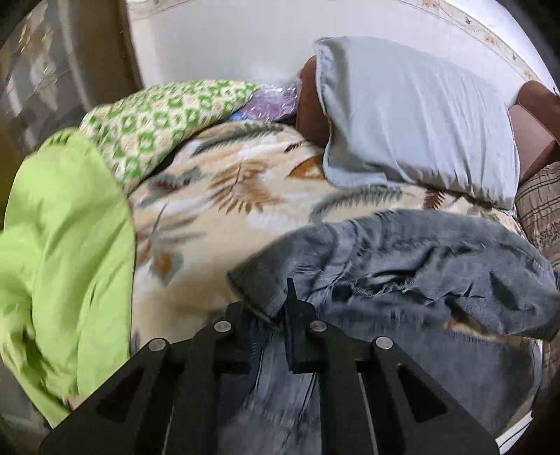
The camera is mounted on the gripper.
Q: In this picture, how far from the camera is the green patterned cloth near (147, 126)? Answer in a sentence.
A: The estimated depth of the green patterned cloth near (147, 126) from the camera is 0.346 m.
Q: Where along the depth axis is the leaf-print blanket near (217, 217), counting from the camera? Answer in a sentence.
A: Along the camera's viewing axis, the leaf-print blanket near (217, 217) is 0.350 m out.
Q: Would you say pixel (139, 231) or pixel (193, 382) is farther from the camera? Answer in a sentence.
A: Looking at pixel (139, 231) and pixel (193, 382), the one further back is pixel (139, 231).
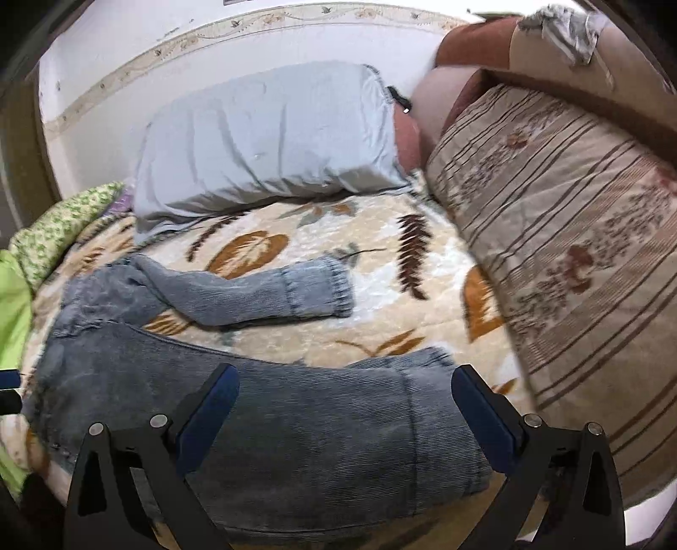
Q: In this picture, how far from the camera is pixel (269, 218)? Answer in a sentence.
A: The estimated depth of pixel (269, 218) from the camera is 0.481 m.
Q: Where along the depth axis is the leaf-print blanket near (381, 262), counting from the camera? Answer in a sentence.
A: Along the camera's viewing axis, the leaf-print blanket near (381, 262) is 0.368 m out.
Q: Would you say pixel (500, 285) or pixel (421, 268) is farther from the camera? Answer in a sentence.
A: Looking at pixel (500, 285) and pixel (421, 268), the one further back is pixel (421, 268).
